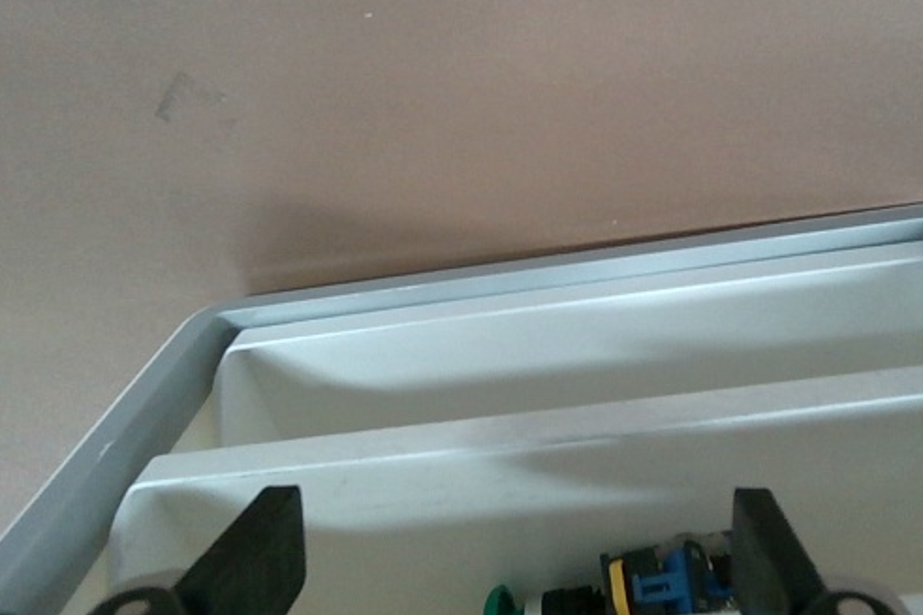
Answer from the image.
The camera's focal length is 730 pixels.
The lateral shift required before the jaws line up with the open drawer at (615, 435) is 0.9 inches right.
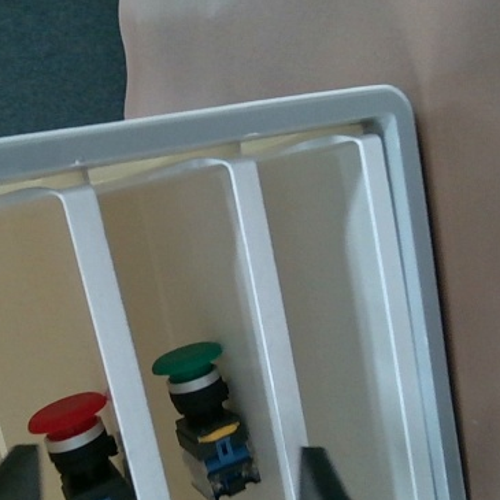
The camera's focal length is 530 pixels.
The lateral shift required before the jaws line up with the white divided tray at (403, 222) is 4.0 inches right.
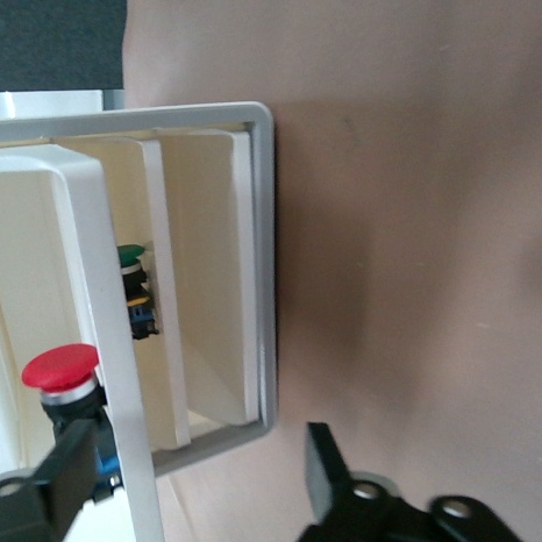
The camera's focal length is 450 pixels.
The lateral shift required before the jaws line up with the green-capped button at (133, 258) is 2.7 inches left.
